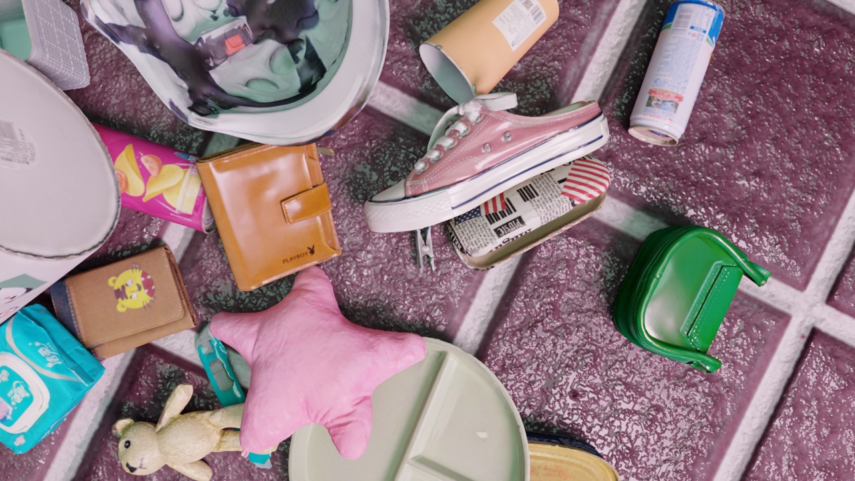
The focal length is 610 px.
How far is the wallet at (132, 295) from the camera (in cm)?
59.6
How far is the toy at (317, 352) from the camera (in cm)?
56.2
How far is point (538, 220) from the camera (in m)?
0.548
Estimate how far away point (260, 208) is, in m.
0.553
